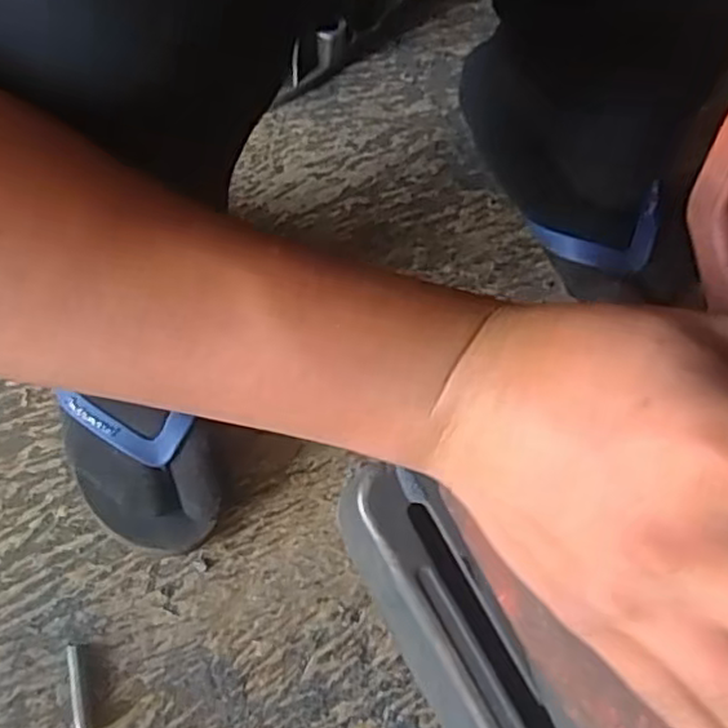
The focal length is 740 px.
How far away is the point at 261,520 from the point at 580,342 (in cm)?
35.5

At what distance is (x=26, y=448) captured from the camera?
496mm

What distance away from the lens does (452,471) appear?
21.3 cm

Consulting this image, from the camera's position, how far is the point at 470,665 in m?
0.42

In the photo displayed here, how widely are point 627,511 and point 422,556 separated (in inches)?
11.40

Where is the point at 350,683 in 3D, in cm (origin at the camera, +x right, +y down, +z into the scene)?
(-1.2, 21.5, 47.4)

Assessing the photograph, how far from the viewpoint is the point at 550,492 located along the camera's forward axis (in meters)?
0.18

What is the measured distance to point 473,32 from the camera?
2.202 ft

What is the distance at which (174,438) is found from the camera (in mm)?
468

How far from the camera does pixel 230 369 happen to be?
0.633ft

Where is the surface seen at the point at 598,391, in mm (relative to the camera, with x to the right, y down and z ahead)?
(52, 8, 179)

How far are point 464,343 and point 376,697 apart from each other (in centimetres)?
35.3

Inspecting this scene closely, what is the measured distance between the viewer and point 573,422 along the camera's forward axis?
0.18 m

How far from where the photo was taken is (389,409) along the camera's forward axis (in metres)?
0.21

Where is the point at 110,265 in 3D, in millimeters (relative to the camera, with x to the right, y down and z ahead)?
(-65, -23, 182)

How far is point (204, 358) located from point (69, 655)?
0.36m
